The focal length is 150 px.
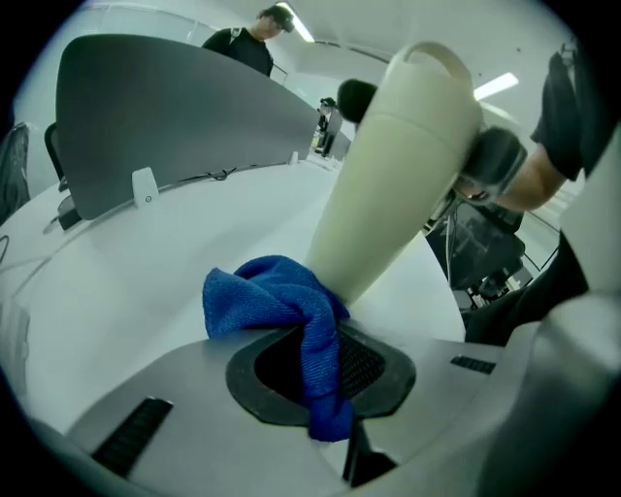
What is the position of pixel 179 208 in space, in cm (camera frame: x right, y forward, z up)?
(-21.8, 18.7, 6.2)

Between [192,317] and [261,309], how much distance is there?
0.278 ft

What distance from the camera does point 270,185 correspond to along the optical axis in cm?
34.9

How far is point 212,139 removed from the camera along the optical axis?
227mm

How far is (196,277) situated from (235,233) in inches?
3.29

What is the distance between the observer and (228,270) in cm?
15.1

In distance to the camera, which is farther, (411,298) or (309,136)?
(309,136)

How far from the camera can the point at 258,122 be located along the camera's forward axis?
306 millimetres

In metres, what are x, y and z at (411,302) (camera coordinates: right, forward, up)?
(0.161, 0.205, -0.092)

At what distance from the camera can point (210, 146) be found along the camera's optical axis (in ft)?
0.765

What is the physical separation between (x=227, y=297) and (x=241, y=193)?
261mm

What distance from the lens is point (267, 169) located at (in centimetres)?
44.4

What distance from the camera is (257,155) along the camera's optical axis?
0.387 metres

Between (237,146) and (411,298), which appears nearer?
(411,298)

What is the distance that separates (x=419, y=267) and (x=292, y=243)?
293 millimetres

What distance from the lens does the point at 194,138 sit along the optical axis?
0.192 meters

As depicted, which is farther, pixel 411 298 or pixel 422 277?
pixel 422 277

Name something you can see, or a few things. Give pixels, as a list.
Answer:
- container (389,193)
- grey partition (183,107)
